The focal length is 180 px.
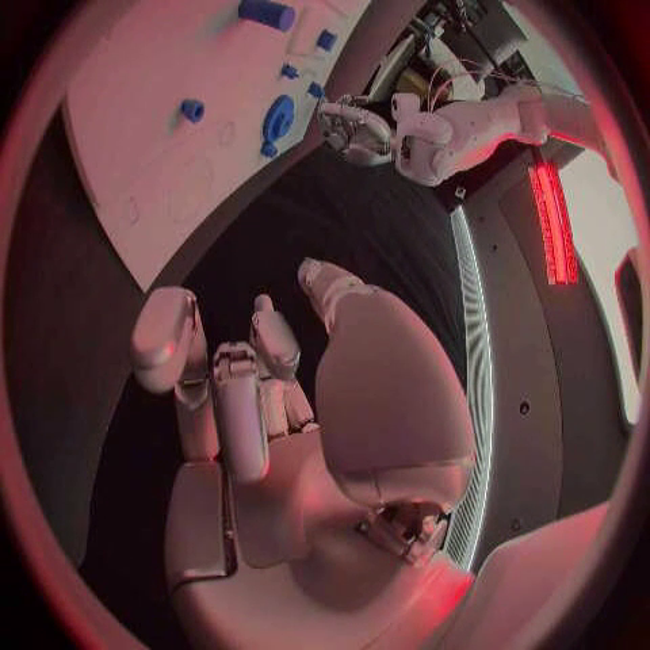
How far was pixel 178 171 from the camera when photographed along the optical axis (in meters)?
0.11

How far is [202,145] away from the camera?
0.387 ft

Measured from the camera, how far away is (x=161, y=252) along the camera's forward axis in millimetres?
151

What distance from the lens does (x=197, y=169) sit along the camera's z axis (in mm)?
134

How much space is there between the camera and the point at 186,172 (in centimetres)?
12.2

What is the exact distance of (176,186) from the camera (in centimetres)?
12.0

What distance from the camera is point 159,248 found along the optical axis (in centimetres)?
14.3

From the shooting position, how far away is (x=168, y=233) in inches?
5.78

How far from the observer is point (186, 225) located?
0.17 meters
